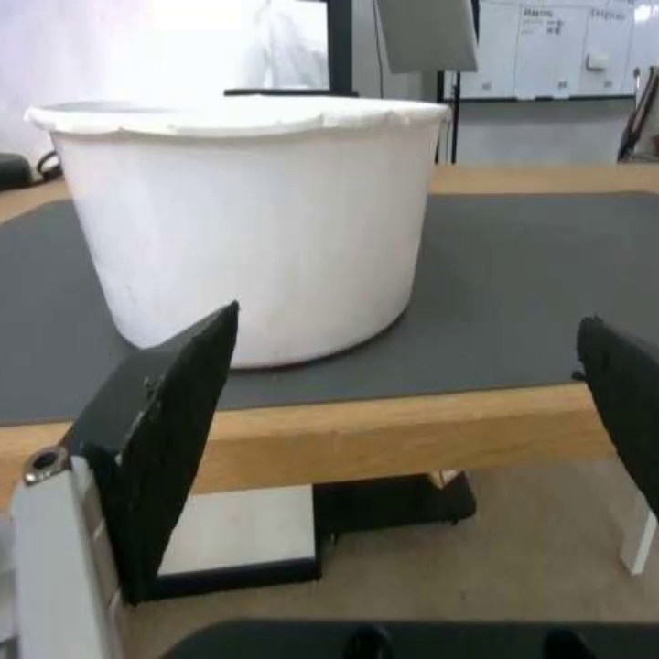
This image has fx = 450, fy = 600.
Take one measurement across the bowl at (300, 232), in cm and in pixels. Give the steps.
Actual size ~ 18.5 cm
Edge pixels: (83, 232), (421, 232)
Size in pixels = 421 - 83 = 338 px
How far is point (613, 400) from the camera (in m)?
0.11
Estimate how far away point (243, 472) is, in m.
0.21
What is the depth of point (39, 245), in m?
0.40
